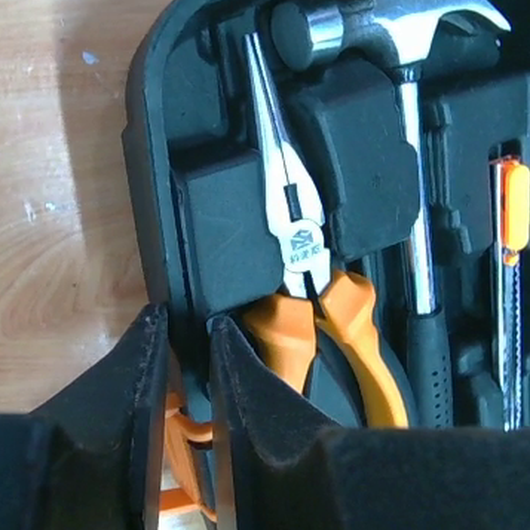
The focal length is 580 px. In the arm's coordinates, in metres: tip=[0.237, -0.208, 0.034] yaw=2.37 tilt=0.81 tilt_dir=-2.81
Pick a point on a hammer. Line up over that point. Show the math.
Hammer: at (407, 25)
Going straight down, the gripper lands at: (152, 301)
Error right in the image ~ 0.063 m
Error up in the image ~ 0.079 m
Image right, in the arm's axes = (cos(yaw), sin(yaw)) = (cos(2.37), sin(2.37)) = (-0.717, 0.697)
Image up, in the arm's axes = (-sin(yaw), cos(yaw)) = (-0.697, -0.717)
Move = error right * image right + error up * image up = 0.063 * (-0.717, 0.697) + 0.079 * (-0.697, -0.717) = (-0.100, -0.013) m
Goal = tip + move = (0.237, -0.208) + (-0.100, -0.013) = (0.137, -0.221) m
Distance to move = sqrt((-0.100)**2 + (-0.013)**2) = 0.101 m
Already lined up (within 0.02 m)? 0.101 >= 0.02, so no
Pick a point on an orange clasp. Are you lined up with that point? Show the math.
Orange clasp: at (183, 441)
Going straight down, the gripper lands at: (152, 301)
Error right in the image ~ -0.004 m
Error up in the image ~ -0.029 m
Image right, in the arm's axes = (cos(yaw), sin(yaw)) = (cos(2.37), sin(2.37)) = (-0.717, 0.697)
Image up, in the arm's axes = (-sin(yaw), cos(yaw)) = (-0.697, -0.717)
Move = error right * image right + error up * image up = -0.004 * (-0.717, 0.697) + (-0.029) * (-0.697, -0.717) = (0.023, 0.018) m
Goal = tip + move = (0.237, -0.208) + (0.023, 0.018) = (0.260, -0.190) m
Distance to move = sqrt(0.023**2 + 0.018**2) = 0.029 m
Lined up (within 0.02 m)? 0.029 >= 0.02, so no
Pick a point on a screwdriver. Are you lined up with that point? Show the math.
Screwdriver: at (512, 211)
Going straight down, the gripper lands at: (152, 301)
Error right in the image ~ 0.112 m
Error up in the image ~ 0.027 m
Image right, in the arm's axes = (cos(yaw), sin(yaw)) = (cos(2.37), sin(2.37)) = (-0.717, 0.697)
Image up, in the arm's axes = (-sin(yaw), cos(yaw)) = (-0.697, -0.717)
Move = error right * image right + error up * image up = 0.112 * (-0.717, 0.697) + 0.027 * (-0.697, -0.717) = (-0.099, 0.059) m
Goal = tip + move = (0.237, -0.208) + (-0.099, 0.059) = (0.138, -0.149) m
Distance to move = sqrt((-0.099)**2 + 0.059**2) = 0.115 m
Lined up (within 0.02 m)? 0.115 >= 0.02, so no
